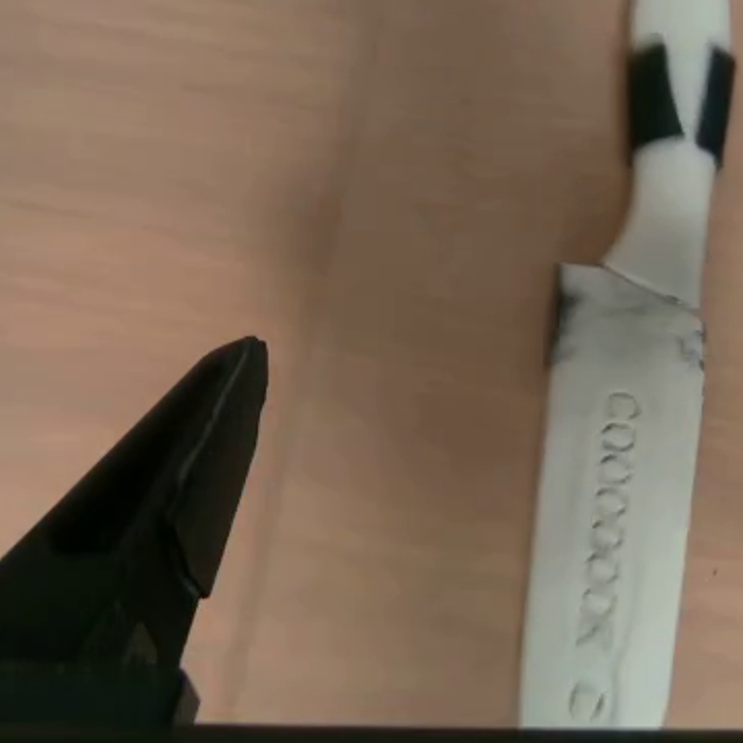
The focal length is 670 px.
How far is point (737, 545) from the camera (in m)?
0.227
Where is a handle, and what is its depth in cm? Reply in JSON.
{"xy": [680, 69], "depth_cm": 23.6}
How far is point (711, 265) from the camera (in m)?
0.241
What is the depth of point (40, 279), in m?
0.227
